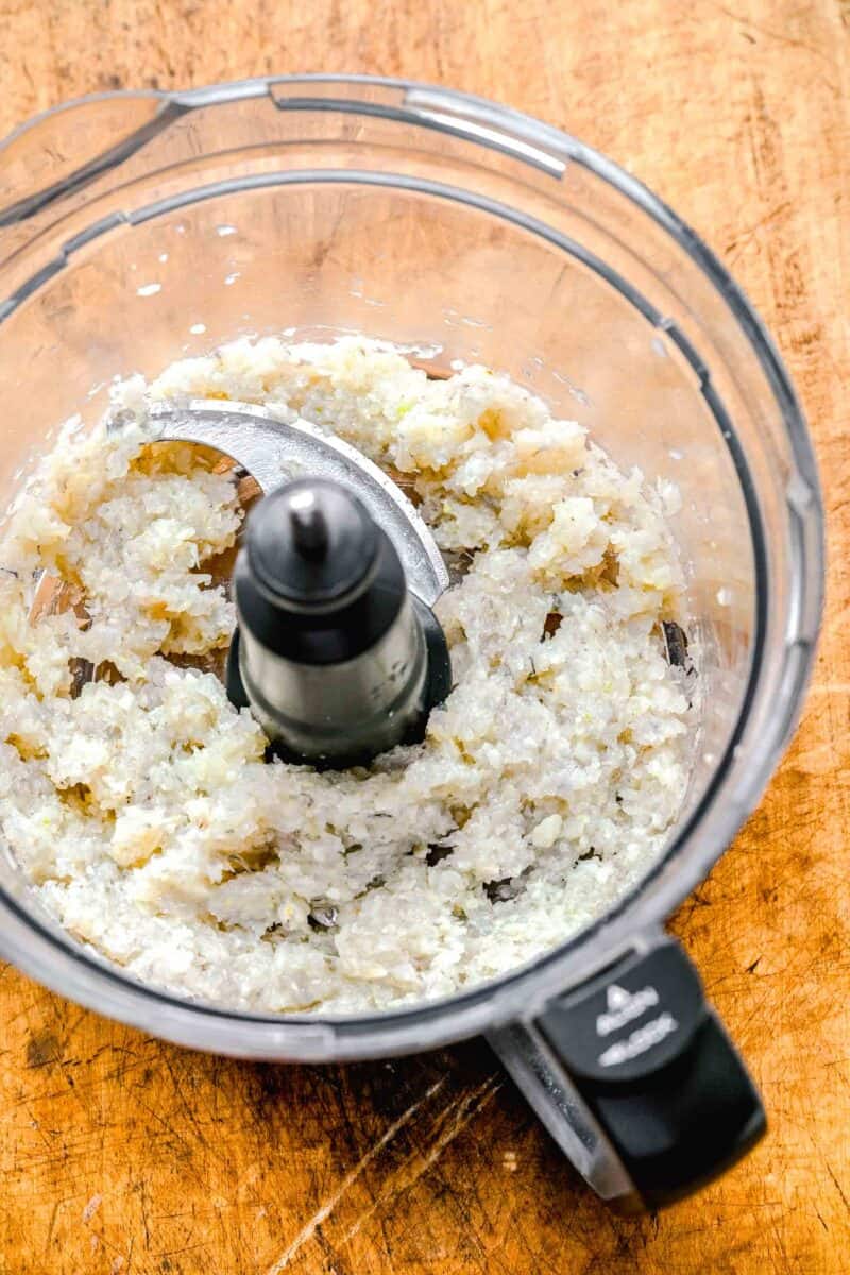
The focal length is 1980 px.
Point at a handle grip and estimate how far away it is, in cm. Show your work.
Pixel: (638, 1078)
Endpoints: (571, 992), (711, 1175)
Span in pixels = √((711 − 571)² + (1175 − 992)²) = 230 px
Physical span ≈ 5.8 cm
Depth = focal length × physical span ÷ span in pixels = 1980 × 5.8 ÷ 230 = 49.9 cm
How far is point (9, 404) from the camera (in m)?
0.629
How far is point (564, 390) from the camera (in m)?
0.658
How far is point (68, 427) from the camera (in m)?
0.652
